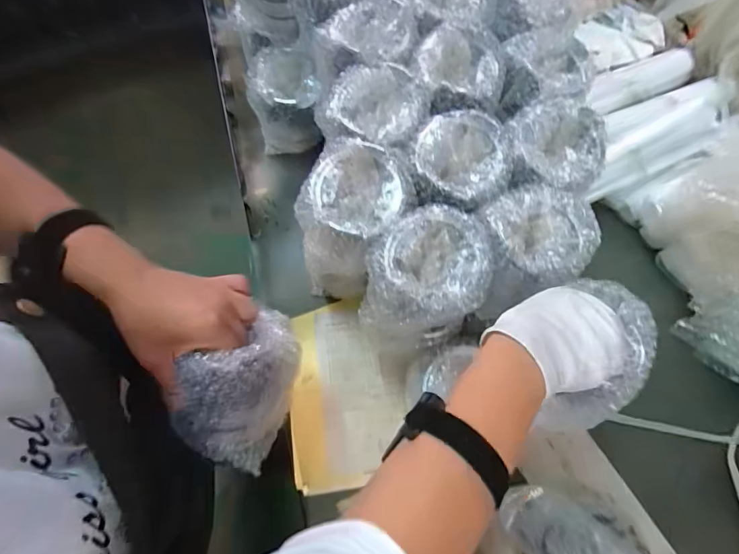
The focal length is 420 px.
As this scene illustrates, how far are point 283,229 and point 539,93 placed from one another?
38.4 centimetres

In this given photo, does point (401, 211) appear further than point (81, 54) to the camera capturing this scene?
No

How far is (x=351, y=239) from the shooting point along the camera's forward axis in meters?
0.41

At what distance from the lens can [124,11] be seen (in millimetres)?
1438

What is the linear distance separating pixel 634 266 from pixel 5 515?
751mm

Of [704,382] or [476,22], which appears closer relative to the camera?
[476,22]

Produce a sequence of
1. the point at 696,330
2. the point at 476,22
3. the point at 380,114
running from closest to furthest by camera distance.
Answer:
the point at 380,114
the point at 476,22
the point at 696,330

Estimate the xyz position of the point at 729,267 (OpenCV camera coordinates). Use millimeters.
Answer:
(438, -12, 512)

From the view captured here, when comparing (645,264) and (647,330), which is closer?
(647,330)

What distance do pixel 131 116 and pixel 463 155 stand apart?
1691 mm

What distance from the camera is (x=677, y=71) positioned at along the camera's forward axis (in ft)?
2.28

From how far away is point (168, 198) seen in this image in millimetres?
1866

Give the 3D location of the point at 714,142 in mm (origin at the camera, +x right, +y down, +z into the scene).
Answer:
(505, -198, 613)

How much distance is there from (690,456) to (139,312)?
685mm

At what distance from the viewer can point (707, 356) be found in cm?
57.3

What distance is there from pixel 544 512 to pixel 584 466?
0.10 meters

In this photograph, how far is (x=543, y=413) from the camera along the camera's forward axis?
41.8cm

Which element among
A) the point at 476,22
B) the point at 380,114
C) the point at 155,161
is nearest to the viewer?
the point at 380,114

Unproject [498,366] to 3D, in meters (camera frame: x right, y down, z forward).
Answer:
(0.095, 0.065, 0.307)

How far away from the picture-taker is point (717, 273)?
1.741ft

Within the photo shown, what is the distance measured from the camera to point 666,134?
2.003 feet

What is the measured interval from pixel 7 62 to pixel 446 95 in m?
1.73

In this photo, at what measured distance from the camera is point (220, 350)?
0.35 meters
